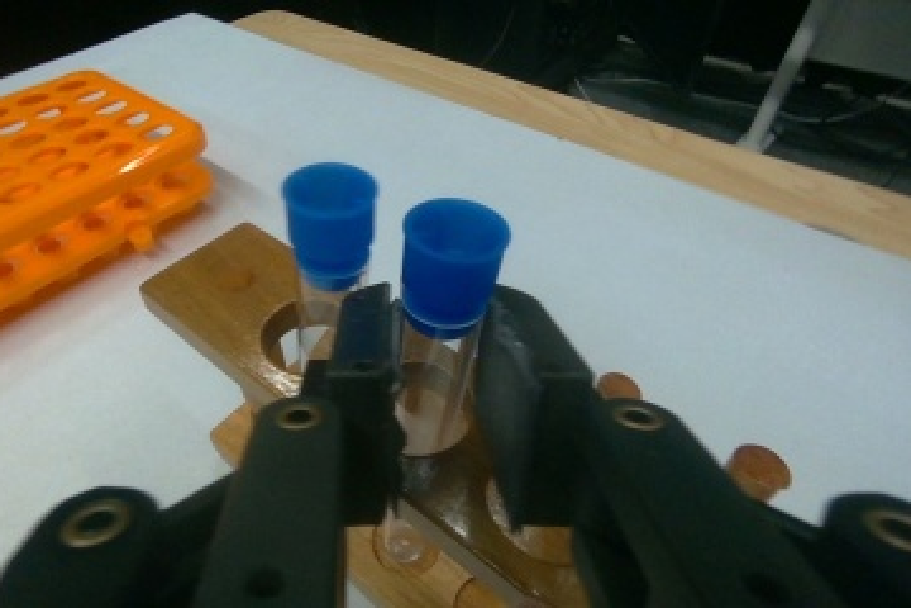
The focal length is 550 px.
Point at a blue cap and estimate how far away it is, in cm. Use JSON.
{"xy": [454, 229], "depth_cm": 7.5}
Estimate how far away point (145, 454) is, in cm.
20.0
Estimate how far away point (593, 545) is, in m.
0.068
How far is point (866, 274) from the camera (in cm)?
25.0
